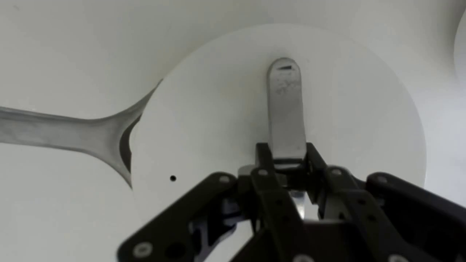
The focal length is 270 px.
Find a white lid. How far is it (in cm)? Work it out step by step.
Pixel: (204, 109)
Endpoints: (134, 133), (410, 96)
Span in the image = sqrt((410 - 134)^2 + (133 - 96)^2) = 278 px
True span ≈ 18.2 cm
Depth = focal length * true span / span in the image = 270 * 18.2 / 278 = 17.7 cm
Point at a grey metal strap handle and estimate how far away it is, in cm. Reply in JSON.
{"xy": [285, 105], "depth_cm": 15.8}
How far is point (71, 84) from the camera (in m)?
0.296
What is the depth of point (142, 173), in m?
0.182
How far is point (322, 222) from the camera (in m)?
0.096
